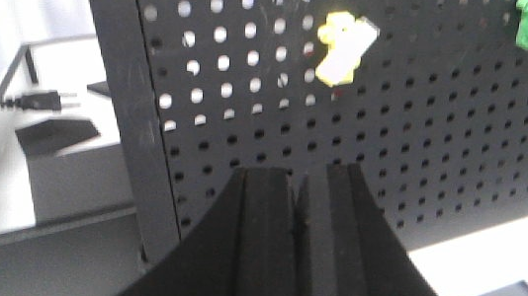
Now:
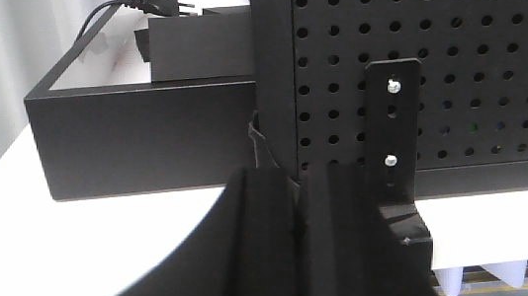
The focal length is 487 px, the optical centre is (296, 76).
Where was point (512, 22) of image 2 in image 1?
[357, 139]
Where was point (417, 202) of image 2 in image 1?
hidden
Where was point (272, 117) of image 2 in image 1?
[159, 249]
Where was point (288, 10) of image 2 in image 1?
[162, 161]
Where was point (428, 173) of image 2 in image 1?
hidden
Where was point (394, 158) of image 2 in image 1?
hidden
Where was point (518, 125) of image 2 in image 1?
hidden
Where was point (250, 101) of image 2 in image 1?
[138, 226]
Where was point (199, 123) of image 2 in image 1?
[89, 254]
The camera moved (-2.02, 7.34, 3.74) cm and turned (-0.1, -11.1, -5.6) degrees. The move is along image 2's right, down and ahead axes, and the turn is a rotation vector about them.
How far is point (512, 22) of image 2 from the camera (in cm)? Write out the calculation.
Match in image 1: (357, 139)
Lens distortion: small
With the camera's turn undone = (357, 139) rotated by (0.1, 11.1, 5.6) degrees = (449, 151)
Disparity in y = 151 − 22 = 129 px
Pixels from centre = 151 − 76 = 75 px
Depth = (focal length × move down − pixels from centre × move ahead) / disparity = (487 × 7.34 − 75 × 3.74) / 129 = (3574.58 − 280.5) / 129 = 3294.08 / 129 = 25.5 cm
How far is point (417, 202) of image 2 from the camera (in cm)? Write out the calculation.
Match in image 1: hidden, so can't triangulate
Depth ≈ 29.6 cm
